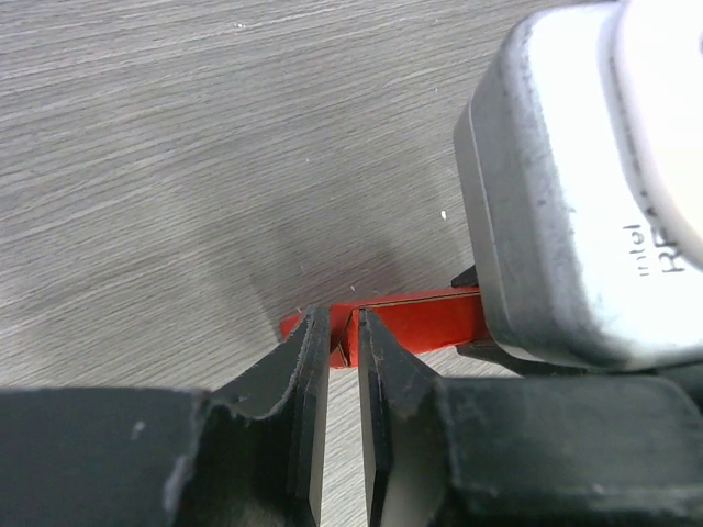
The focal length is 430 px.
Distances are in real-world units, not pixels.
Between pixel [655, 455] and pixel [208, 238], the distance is 21.7 cm.
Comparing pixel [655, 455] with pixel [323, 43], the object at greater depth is pixel [323, 43].
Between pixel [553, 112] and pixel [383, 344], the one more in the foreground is pixel [553, 112].
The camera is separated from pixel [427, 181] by 27.9 cm.
